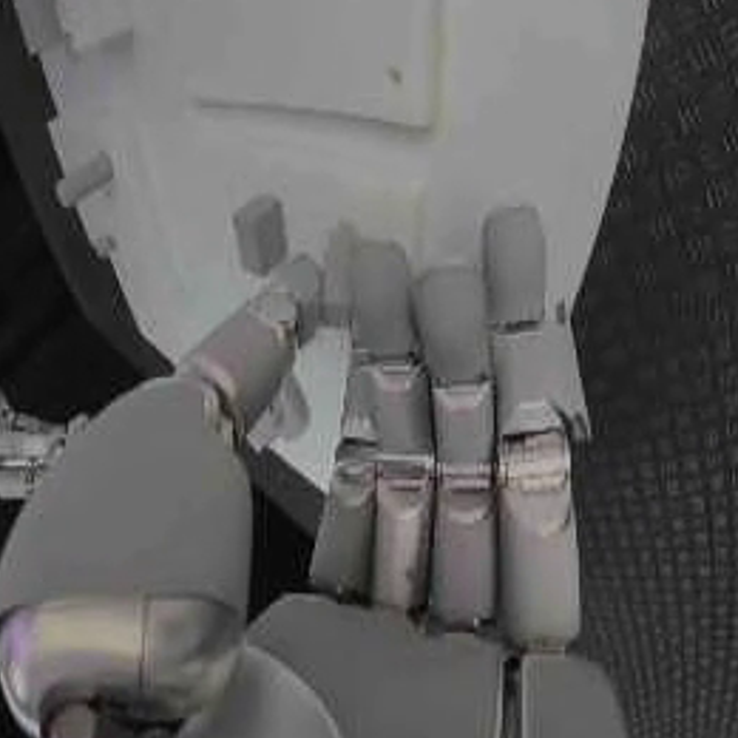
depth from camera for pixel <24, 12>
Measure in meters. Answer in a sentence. The estimated depth of pixel <24, 12> from the camera is 0.126 metres.
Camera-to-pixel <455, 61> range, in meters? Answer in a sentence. Pixel <455, 61> lies at roughly 0.091 metres from the camera.
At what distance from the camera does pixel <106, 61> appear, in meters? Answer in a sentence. From the lens, pixel <106, 61> is about 0.161 metres away.
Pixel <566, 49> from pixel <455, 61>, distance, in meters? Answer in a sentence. The estimated distance from pixel <455, 61> to pixel <566, 49> is 0.029 metres.
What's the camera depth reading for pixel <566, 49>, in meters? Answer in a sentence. The depth at pixel <566, 49> is 0.075 metres.
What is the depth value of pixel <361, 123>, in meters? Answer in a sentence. The camera is separated from pixel <361, 123> by 0.115 metres.
